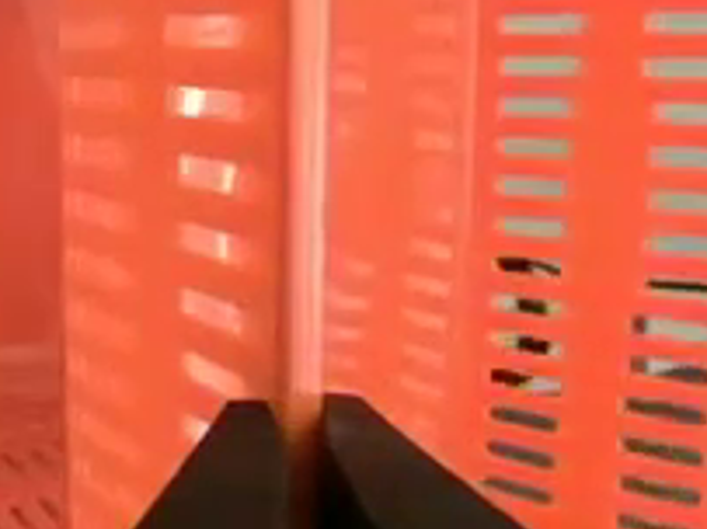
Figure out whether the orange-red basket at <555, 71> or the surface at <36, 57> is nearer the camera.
The orange-red basket at <555, 71>.

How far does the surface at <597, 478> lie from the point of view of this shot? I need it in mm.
192 mm.

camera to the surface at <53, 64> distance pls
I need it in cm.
27 cm.

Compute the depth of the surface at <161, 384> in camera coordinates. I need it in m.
0.13 m.

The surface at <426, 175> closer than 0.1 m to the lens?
No.

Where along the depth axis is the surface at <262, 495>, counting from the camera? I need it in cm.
8 cm.

